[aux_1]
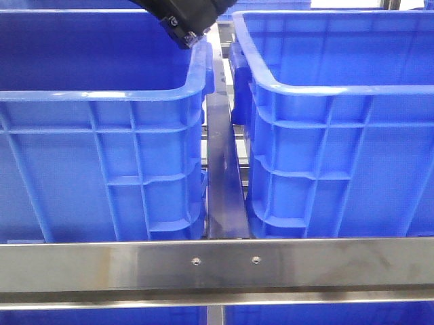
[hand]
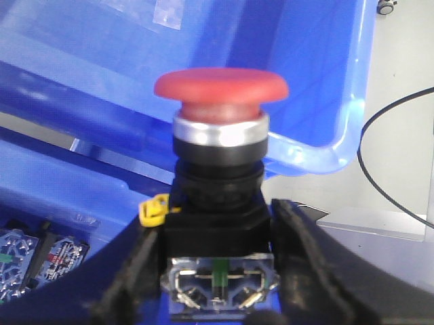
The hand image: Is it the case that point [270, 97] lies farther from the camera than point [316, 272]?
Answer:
yes
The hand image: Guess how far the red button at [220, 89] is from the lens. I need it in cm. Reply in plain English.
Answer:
9 cm or so.
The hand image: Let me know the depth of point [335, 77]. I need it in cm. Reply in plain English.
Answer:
Around 21 cm.
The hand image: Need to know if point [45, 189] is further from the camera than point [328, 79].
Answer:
no
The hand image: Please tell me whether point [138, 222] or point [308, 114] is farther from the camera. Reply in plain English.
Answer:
Point [308, 114], by depth.
